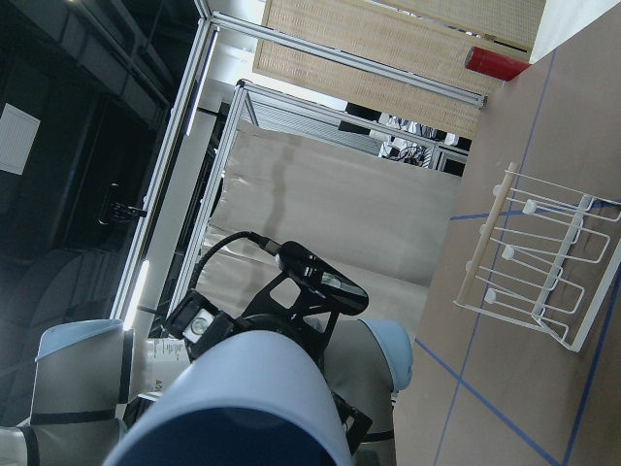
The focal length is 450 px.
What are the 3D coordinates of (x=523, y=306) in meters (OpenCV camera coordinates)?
(0.409, 0.140, 0.857)

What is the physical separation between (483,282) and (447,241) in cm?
34.8

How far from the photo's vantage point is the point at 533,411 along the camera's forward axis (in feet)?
2.403

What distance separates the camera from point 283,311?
0.407m

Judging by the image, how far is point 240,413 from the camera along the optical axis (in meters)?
0.196

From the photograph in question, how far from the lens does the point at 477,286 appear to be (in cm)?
107.7

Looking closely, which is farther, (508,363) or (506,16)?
(506,16)

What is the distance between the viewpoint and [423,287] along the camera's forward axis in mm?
1958

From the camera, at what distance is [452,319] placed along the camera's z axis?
3.854 ft

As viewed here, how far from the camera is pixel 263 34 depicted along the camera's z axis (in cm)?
138.9

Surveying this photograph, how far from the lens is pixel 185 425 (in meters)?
0.163

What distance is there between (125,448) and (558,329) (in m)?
0.756

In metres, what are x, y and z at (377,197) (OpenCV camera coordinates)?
(0.304, -0.156, 1.992)

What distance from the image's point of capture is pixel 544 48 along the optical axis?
4.344 feet

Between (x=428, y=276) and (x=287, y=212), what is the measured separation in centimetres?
68.2

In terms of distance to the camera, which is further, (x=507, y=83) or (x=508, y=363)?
(x=507, y=83)

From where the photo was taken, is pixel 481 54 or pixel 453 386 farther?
pixel 481 54

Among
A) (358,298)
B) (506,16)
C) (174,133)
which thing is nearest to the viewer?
(358,298)

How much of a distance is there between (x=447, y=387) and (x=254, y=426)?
3.263 feet

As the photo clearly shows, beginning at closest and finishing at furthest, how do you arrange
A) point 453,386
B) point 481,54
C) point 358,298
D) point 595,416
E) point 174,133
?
point 358,298 → point 595,416 → point 453,386 → point 481,54 → point 174,133

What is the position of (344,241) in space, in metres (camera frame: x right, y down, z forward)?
(0.157, 0.037, 1.981)

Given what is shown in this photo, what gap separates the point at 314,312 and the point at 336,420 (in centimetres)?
26.7

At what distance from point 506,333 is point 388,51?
1.313 metres
